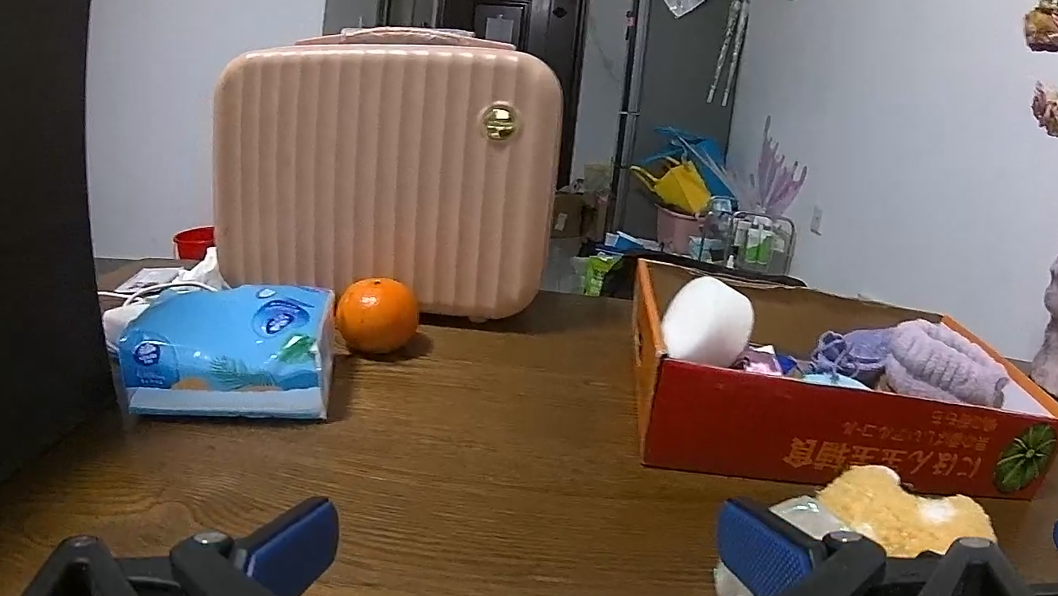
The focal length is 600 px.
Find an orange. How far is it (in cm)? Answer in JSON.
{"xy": [375, 316], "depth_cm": 43.4}
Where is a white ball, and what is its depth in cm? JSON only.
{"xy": [707, 323], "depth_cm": 36.2}
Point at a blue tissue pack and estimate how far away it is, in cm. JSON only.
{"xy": [243, 349], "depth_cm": 33.0}
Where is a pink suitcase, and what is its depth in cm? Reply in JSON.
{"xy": [402, 154], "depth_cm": 45.9}
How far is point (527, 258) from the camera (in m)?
0.497
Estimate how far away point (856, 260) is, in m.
1.544
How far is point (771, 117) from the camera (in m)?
2.268
